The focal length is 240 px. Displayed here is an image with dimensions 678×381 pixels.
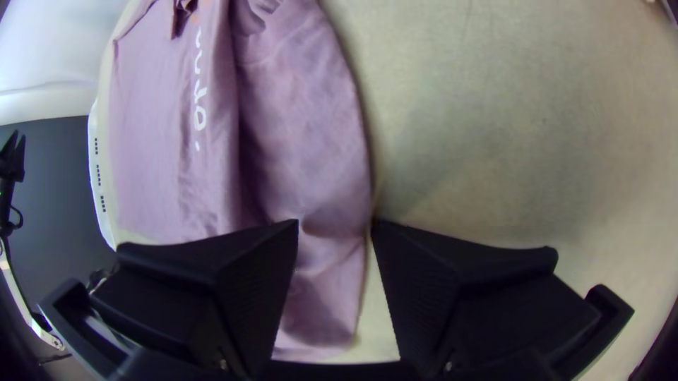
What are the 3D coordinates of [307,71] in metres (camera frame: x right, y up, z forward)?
(-0.016, 0.045, 0.115)

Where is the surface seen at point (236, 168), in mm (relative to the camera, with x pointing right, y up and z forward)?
(-57, -4, 126)

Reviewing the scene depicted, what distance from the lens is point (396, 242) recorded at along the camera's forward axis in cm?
7.8

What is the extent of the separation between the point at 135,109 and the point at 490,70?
374 mm

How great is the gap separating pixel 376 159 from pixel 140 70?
1.085 ft

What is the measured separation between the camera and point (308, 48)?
11.4 cm

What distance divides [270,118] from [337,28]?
0.195 ft

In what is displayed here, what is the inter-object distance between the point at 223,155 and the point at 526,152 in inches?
5.85

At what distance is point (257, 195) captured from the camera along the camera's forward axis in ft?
0.42

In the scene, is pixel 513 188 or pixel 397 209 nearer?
pixel 513 188

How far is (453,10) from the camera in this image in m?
0.08

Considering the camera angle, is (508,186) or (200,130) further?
(200,130)

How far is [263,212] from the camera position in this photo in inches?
5.10

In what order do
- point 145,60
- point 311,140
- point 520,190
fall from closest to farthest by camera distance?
point 520,190, point 311,140, point 145,60

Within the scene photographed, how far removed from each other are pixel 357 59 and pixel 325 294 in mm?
124

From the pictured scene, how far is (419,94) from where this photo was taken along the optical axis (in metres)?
0.10

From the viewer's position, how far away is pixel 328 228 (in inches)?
4.43

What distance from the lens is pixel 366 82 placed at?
4.22 inches

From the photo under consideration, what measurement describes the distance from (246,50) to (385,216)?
0.13 m

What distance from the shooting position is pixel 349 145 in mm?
112

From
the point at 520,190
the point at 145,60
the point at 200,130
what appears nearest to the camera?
the point at 520,190

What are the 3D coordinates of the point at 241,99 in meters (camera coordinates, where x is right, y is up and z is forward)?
(-0.060, 0.038, 0.136)

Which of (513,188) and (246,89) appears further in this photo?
(246,89)
